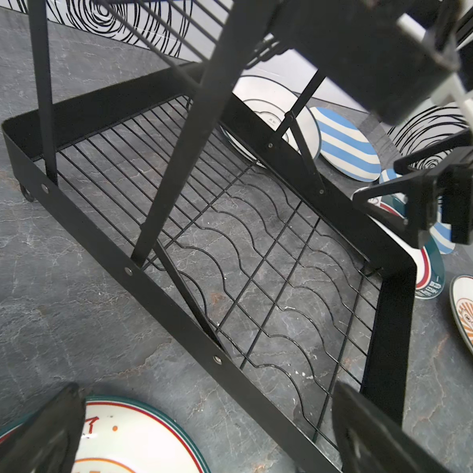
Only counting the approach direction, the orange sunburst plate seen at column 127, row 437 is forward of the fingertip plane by 0.053 m.
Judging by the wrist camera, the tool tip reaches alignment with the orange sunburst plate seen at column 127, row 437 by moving down.
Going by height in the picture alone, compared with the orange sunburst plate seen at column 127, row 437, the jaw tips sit higher.
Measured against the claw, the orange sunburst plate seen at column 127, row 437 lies left.
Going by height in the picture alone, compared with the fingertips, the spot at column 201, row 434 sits lower.
